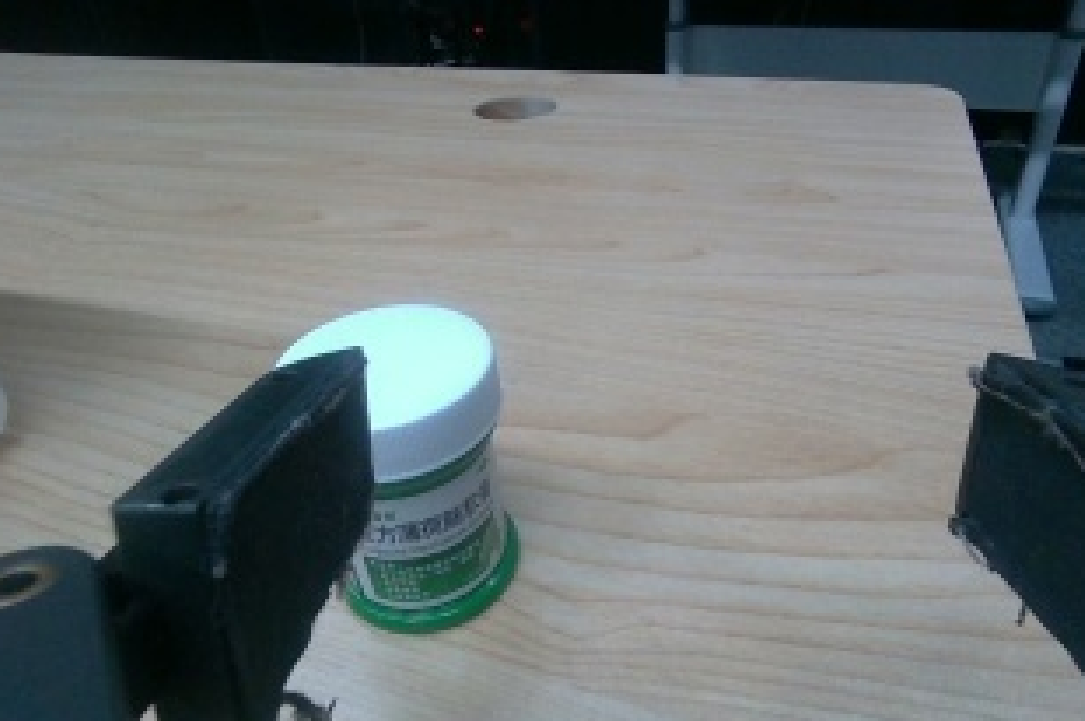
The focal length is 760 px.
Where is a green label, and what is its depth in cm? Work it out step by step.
Position in the image: (439, 572)
Opposite edges: (372, 588), (499, 550)
Span in the image = sqrt((499 - 372)^2 + (588 - 550)^2) = 133 px
Actual span: about 2.6 cm
Depth = focal length * actual span / span in the image = 760 * 2.6 / 133 = 14.9 cm
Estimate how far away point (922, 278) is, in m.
0.264
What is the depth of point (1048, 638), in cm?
14.7
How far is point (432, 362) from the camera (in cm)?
13.9
